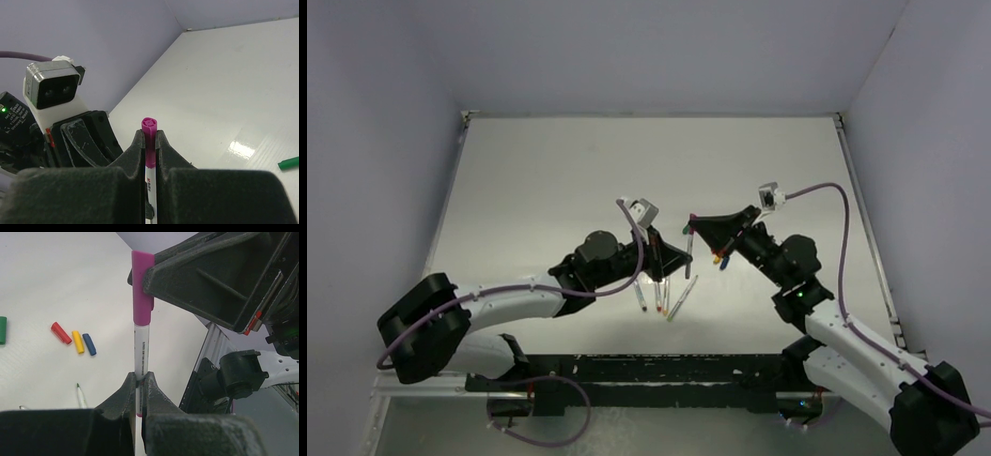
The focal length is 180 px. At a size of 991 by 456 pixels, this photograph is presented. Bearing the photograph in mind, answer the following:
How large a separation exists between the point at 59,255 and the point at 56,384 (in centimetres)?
28.9

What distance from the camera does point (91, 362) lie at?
1.054 feet

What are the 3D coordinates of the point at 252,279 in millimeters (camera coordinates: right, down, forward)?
(69, -45, 124)

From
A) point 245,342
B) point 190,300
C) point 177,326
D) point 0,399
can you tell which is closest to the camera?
point 190,300

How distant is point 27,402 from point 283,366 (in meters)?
0.42

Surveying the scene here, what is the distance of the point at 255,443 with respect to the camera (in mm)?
33

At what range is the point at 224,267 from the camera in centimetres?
11.6

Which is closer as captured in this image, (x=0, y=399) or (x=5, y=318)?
(x=0, y=399)

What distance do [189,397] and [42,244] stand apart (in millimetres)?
460

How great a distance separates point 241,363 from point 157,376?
17.0 cm

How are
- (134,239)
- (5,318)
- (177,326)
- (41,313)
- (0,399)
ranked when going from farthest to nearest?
(134,239) → (177,326) → (41,313) → (5,318) → (0,399)

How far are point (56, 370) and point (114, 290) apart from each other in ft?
0.80

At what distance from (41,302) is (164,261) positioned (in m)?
0.30

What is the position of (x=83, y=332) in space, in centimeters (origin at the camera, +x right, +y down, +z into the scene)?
(-12.8, -2.5, 33.9)

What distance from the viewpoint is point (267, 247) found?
0.12 m

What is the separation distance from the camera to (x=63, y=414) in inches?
1.32

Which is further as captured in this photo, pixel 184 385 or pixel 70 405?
pixel 184 385

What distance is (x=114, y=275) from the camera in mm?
467

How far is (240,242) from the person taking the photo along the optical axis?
0.11 meters

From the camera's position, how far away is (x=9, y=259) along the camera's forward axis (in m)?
0.32

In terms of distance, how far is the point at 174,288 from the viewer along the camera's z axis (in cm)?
10.5

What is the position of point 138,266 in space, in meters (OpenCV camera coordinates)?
(-0.007, -0.040, 0.092)

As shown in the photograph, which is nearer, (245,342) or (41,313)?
(41,313)
